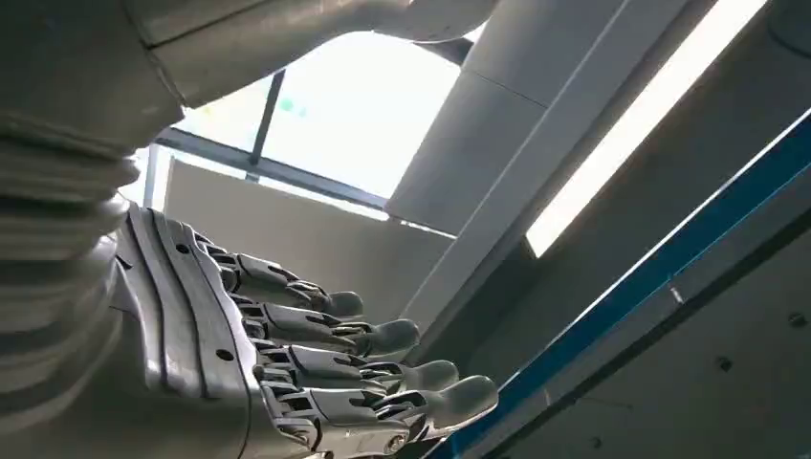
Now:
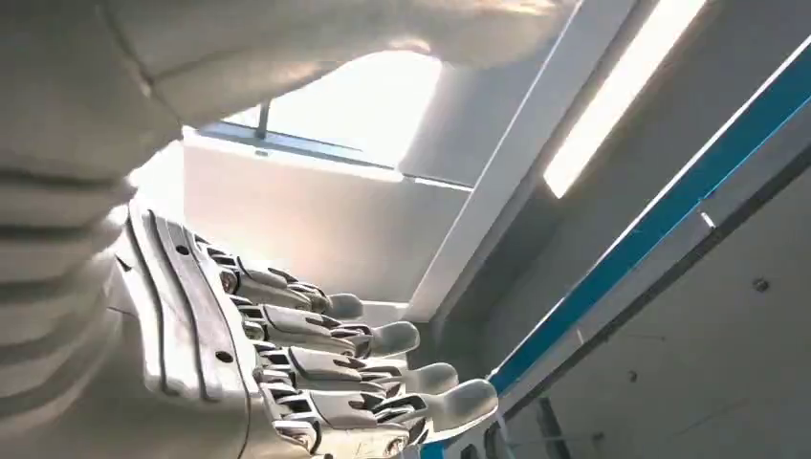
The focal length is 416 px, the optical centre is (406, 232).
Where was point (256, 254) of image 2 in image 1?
hidden
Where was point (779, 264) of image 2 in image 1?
[742, 346]
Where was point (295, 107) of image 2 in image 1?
[292, 138]
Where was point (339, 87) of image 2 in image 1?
[338, 124]
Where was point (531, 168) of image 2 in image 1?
[513, 225]
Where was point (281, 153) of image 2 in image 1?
[271, 180]
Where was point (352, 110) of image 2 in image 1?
[347, 147]
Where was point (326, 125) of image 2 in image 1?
[320, 159]
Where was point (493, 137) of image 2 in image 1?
[481, 190]
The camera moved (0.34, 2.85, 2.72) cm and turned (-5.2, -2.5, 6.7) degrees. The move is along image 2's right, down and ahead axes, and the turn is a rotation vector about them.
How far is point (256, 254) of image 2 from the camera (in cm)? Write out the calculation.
Same point in image 1: hidden, so can't triangulate
Depth ≈ 407.8 cm
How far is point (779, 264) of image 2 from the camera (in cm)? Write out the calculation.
Same point in image 1: (742, 346)
Lens distortion: small
Without the rotation = (742, 346) rotated by (5.2, 2.5, -6.7) degrees = (776, 268)
Parallax in y = 268 − 264 = 4 px, too small to triangulate
Depth ≈ 209.5 cm
